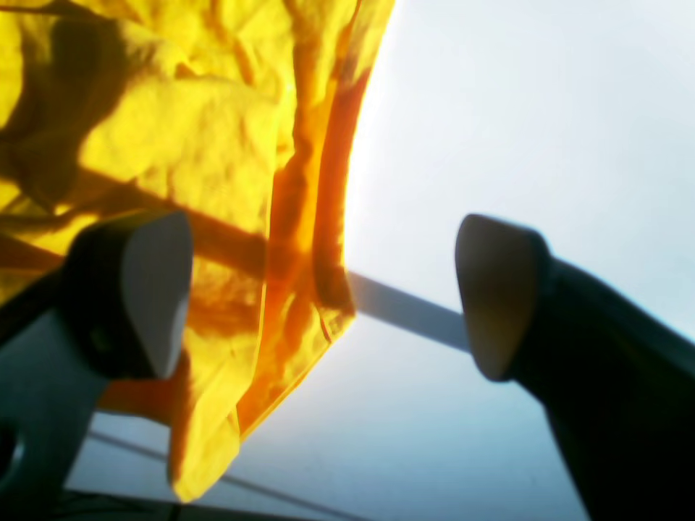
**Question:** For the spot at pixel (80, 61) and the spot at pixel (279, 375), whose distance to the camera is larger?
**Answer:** the spot at pixel (279, 375)

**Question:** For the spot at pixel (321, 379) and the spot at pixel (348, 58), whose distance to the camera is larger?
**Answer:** the spot at pixel (321, 379)

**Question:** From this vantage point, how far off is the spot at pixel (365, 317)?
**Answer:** 220mm

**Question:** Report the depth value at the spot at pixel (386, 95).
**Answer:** 201mm

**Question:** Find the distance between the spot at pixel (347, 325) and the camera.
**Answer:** 217mm

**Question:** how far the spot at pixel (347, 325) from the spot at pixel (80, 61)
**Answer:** 176mm

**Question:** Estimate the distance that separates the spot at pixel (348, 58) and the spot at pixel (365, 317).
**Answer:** 132mm

